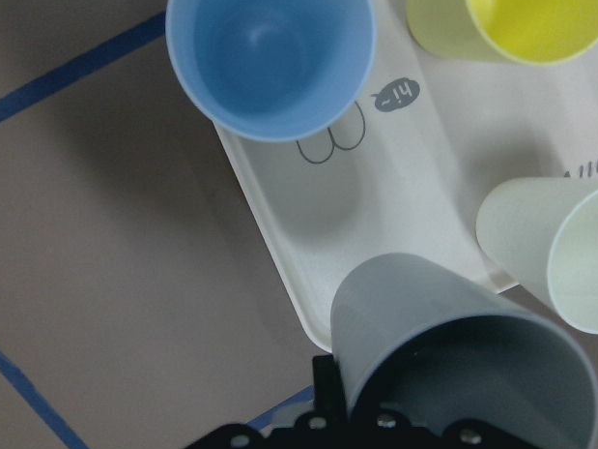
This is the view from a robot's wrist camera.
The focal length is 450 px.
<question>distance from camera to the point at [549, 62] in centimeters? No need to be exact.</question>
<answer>The camera is 18 cm from the point at [549, 62].</answer>
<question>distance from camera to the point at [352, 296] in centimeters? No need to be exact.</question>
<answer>The camera is 18 cm from the point at [352, 296].</answer>
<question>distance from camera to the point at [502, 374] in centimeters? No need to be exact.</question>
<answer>The camera is 17 cm from the point at [502, 374].</answer>
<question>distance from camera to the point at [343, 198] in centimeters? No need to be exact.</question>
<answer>The camera is 27 cm from the point at [343, 198].</answer>
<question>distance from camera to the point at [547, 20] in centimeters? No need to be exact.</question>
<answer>The camera is 21 cm from the point at [547, 20].</answer>
